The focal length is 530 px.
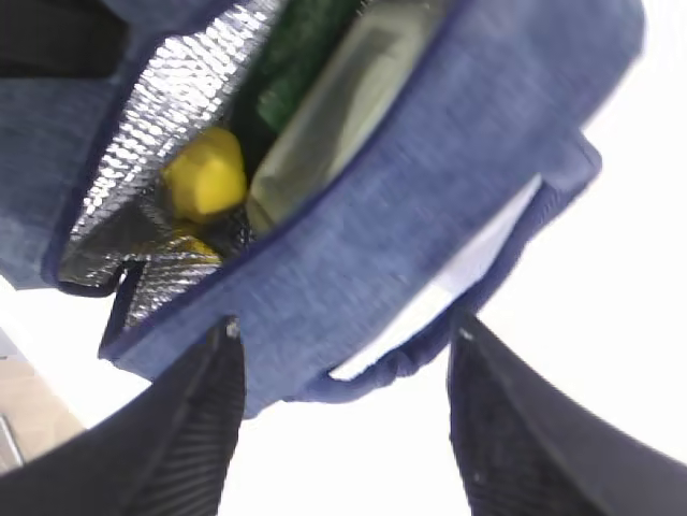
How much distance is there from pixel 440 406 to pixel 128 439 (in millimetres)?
234

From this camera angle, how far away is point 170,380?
8.9 centimetres

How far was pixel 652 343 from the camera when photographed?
23.6 centimetres

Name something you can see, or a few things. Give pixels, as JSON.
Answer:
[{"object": "dark green cucumber", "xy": [295, 55]}, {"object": "lunch box", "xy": [334, 108]}, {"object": "yellow lemon", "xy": [205, 173]}]

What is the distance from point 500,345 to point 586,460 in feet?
0.11

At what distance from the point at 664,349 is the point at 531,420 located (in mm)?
194

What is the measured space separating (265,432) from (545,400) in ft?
0.93

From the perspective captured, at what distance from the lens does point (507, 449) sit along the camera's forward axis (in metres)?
0.08

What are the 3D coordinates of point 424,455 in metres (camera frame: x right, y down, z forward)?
(0.042, 0.116, 0.284)

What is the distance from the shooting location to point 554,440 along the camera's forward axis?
72 millimetres

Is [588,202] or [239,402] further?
[588,202]

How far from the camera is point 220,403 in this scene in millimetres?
99

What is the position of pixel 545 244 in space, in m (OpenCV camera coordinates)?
(0.100, 0.003, 0.265)

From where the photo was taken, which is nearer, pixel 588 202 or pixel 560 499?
pixel 560 499

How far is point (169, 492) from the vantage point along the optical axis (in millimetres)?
72

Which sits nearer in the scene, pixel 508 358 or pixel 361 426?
pixel 508 358

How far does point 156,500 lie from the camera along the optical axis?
0.07 metres

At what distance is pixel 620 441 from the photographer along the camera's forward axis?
72 millimetres
